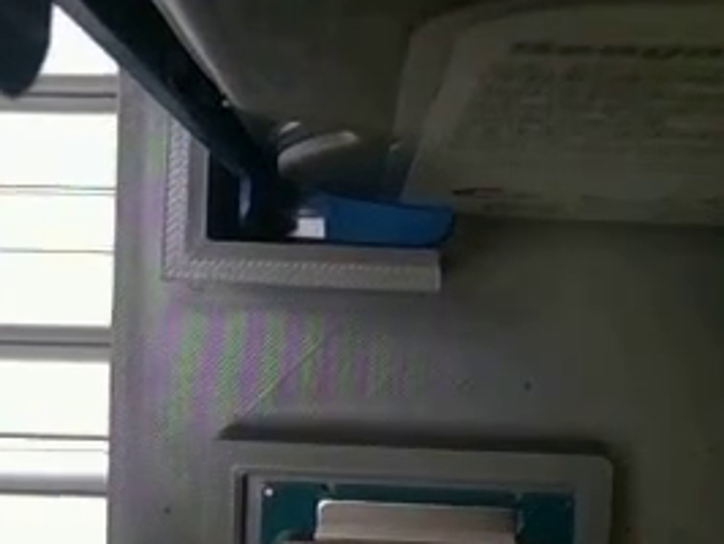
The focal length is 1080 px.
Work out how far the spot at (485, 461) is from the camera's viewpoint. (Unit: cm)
15 cm.

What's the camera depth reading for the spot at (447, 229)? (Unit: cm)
16 cm.

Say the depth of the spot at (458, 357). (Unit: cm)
16 cm.

